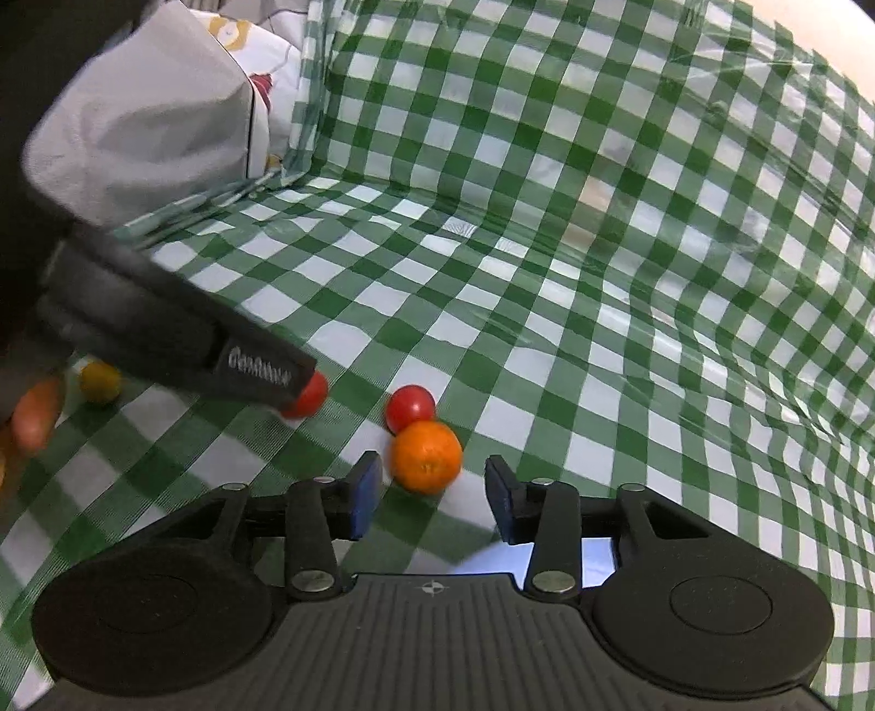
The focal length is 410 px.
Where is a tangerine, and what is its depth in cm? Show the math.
Location: (426, 450)
Edges: (426, 420), (426, 494)
Span in the image = 494 − 420 = 74 px
Real span ≈ 3.9 cm
Depth = focal length × real span / span in the image = 410 × 3.9 / 74 = 21.6 cm
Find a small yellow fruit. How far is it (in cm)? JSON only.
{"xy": [98, 378], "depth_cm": 17.5}
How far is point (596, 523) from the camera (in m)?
0.088
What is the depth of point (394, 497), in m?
0.210
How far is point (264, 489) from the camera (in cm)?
19.0
